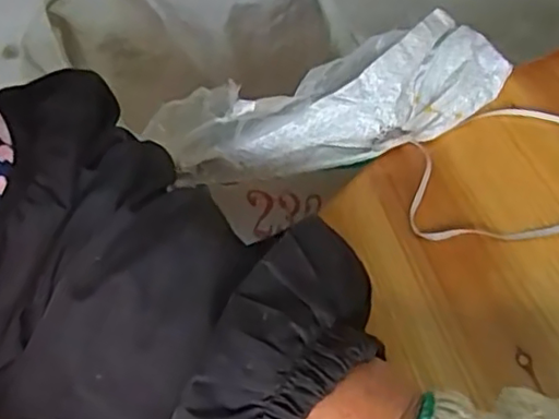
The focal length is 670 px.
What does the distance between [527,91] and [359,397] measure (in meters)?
0.282

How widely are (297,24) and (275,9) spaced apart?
0.150 ft

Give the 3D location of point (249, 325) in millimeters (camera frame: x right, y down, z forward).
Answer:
(-11, 43, 252)

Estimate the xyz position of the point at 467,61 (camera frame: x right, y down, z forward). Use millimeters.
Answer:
(125, -98, 431)

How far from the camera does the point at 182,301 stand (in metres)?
0.280

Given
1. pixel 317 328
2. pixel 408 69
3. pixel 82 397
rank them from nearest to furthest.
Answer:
pixel 317 328 → pixel 82 397 → pixel 408 69

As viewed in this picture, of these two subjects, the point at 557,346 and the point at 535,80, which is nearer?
the point at 557,346

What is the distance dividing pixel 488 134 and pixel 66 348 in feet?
0.922

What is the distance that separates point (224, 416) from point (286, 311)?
45mm

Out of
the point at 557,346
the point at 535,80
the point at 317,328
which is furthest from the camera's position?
the point at 535,80

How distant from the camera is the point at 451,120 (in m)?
0.419

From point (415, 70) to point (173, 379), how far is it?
241 mm

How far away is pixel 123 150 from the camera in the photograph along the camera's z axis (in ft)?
1.049

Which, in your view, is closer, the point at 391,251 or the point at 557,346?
the point at 557,346

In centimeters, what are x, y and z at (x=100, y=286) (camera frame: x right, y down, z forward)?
(-7.3, 3.1, 28.3)

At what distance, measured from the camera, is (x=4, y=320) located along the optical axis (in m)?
0.300

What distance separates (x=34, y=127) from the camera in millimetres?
306

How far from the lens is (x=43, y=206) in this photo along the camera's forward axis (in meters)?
0.297

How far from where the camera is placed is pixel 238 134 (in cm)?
38.6

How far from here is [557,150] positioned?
0.408m

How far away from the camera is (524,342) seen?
0.327m

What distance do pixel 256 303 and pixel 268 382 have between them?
3.1cm
